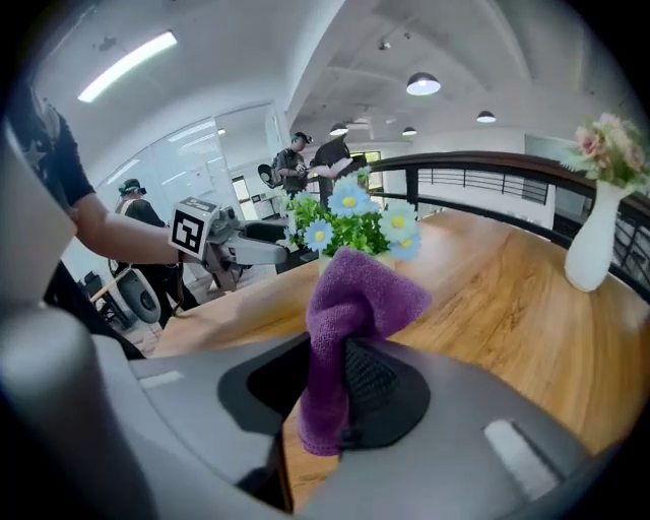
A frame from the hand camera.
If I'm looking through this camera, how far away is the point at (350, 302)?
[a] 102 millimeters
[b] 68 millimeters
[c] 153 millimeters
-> a
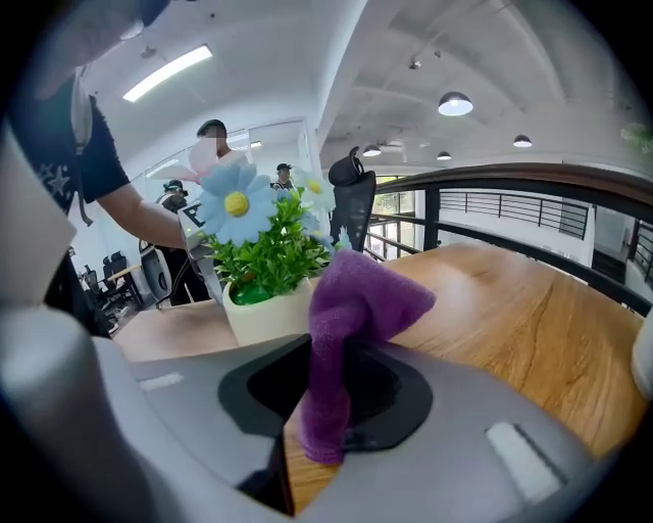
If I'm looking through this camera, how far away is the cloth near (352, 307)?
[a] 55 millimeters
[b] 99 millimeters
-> b
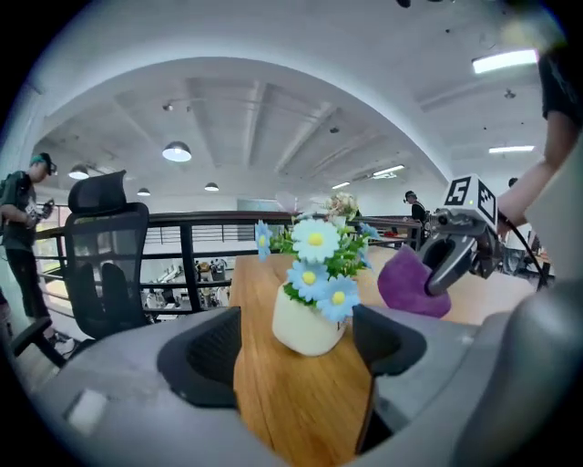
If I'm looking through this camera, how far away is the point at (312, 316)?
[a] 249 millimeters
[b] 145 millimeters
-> b
